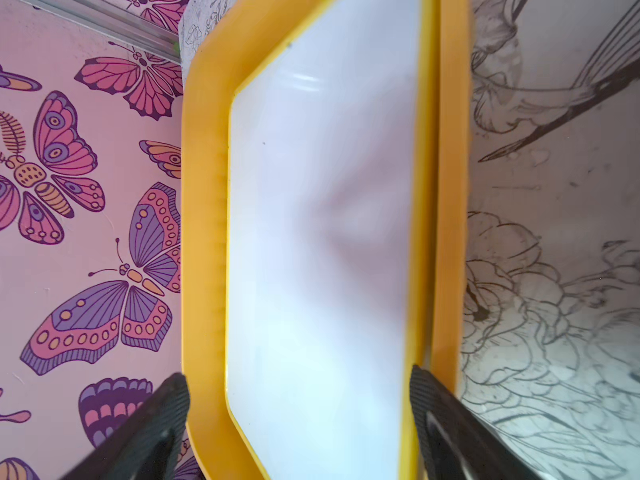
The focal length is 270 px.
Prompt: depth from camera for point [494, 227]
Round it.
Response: That's 6 inches.

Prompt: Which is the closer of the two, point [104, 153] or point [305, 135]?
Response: I'd say point [305, 135].

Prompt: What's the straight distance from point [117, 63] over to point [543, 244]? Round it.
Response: About 24 inches, straight-line.

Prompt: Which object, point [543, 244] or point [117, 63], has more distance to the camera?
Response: Point [117, 63] is the more distant one.

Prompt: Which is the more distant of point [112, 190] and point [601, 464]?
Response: My answer is point [112, 190].

